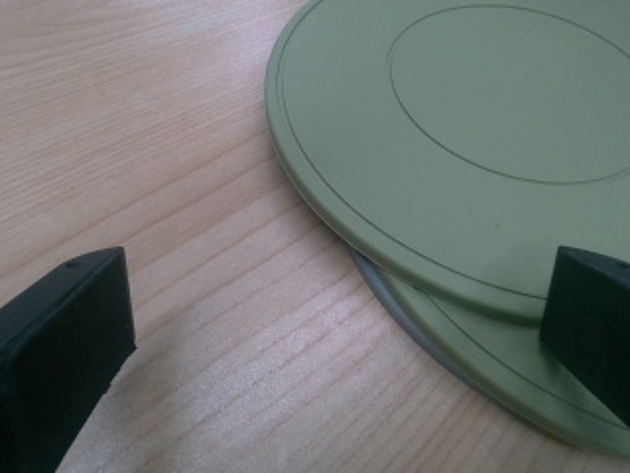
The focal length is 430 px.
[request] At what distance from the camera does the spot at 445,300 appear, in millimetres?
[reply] 106 mm, roughly.
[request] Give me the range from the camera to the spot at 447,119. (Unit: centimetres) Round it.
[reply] Estimated at 12 cm.
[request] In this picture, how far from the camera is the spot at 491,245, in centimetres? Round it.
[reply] Maybe 10 cm.
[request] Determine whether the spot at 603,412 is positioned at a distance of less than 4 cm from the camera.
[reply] No
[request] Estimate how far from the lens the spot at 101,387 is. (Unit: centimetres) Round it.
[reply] It's roughly 7 cm from the lens.
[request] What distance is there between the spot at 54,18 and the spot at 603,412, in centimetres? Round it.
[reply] roughly 22 cm
